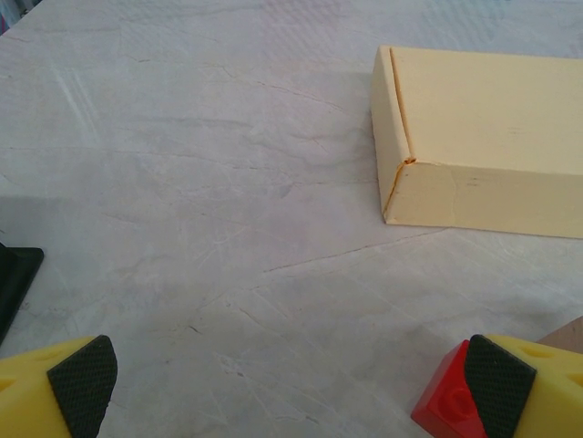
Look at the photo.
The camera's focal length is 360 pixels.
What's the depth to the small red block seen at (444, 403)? About 0.119 metres.
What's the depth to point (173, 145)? About 0.222 metres.
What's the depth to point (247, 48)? About 0.296 metres.
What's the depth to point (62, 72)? About 0.270 metres.
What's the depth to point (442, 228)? About 0.188 metres.
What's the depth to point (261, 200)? About 0.197 metres.
